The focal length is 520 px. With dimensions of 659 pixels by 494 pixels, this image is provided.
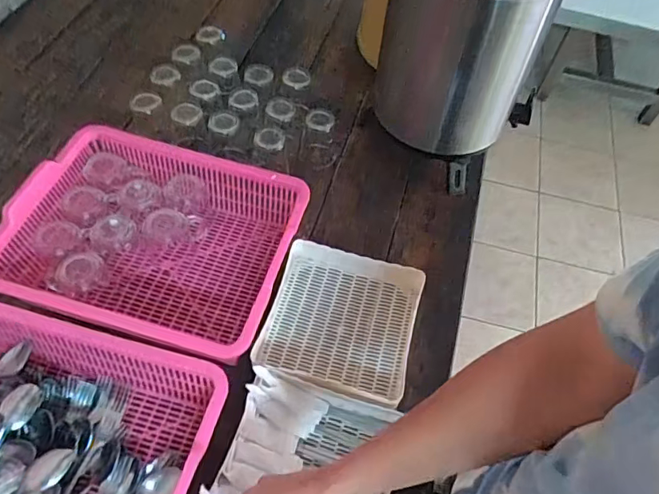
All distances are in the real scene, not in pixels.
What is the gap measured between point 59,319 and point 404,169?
59.5 cm

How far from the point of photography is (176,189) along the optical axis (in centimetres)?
82.3

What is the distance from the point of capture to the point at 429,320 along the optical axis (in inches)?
31.67

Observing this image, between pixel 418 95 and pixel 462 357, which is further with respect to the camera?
pixel 462 357

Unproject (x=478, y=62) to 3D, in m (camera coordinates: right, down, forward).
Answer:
(0.214, -0.264, 0.743)

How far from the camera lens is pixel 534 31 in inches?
28.21

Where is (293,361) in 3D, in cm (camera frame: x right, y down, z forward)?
(-5.2, 16.7, 76.1)

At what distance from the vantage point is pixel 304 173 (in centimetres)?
100.5

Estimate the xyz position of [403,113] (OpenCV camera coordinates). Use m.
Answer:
(0.175, -0.315, 1.225)

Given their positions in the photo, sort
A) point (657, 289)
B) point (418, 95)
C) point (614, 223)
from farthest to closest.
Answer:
point (614, 223) > point (418, 95) > point (657, 289)

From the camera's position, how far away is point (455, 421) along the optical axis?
17.51 inches

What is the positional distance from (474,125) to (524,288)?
0.938 metres

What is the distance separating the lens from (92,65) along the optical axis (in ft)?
3.456

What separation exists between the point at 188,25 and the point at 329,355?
0.901m

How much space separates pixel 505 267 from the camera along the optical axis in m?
1.680

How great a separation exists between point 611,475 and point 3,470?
0.646 metres

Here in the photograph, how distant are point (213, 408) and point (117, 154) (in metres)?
0.466

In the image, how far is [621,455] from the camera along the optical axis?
0.962 ft

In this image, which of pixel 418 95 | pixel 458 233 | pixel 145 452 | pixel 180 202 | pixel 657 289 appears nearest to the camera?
pixel 657 289

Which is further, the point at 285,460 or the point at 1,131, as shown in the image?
the point at 1,131

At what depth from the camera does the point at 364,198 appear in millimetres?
993

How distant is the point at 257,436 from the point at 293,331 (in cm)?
16.6
